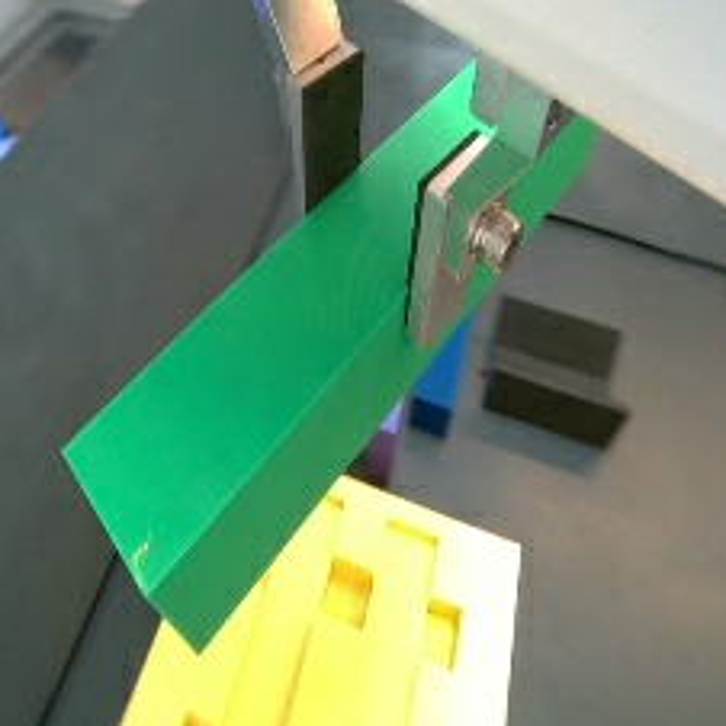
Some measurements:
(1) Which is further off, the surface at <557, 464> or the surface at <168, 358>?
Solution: surface at <557, 464>
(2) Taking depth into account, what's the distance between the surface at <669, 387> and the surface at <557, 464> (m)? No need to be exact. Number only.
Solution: 0.15
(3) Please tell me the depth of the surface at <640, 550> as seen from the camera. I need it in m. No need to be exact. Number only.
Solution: 0.43
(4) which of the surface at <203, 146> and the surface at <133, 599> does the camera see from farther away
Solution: surface at <203, 146>
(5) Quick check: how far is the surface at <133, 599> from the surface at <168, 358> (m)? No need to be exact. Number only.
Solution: 0.33
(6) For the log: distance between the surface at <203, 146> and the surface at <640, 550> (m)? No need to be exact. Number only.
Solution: 0.51
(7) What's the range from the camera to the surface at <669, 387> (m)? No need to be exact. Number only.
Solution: 0.51
